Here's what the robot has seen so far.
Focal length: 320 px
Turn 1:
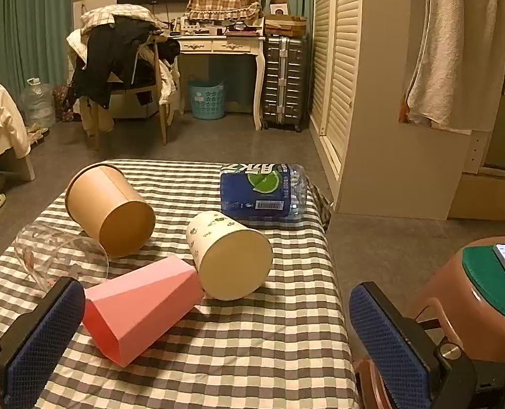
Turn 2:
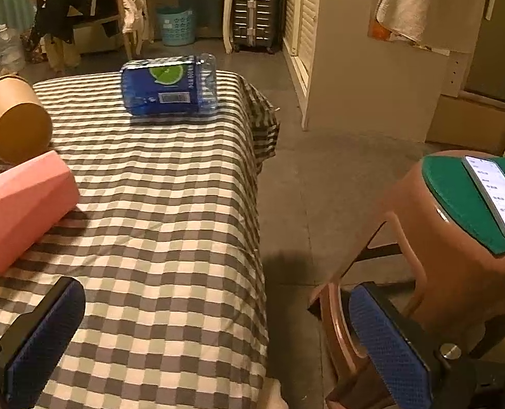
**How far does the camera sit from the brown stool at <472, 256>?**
29.9 cm

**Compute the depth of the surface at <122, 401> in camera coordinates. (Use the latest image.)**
13.4 cm

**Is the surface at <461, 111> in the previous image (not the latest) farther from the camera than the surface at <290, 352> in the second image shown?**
yes

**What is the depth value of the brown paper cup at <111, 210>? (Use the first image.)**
29.9 cm

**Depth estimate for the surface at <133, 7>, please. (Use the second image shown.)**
152.8 cm

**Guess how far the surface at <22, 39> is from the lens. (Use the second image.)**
198.4 cm

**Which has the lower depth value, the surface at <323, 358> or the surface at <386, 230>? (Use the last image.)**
the surface at <386, 230>

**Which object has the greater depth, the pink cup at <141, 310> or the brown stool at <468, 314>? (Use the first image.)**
the brown stool

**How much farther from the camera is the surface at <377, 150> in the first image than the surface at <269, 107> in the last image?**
67.3 cm

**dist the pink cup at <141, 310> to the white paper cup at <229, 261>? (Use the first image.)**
9.0 cm

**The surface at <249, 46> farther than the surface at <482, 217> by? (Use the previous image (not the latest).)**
66.9 cm

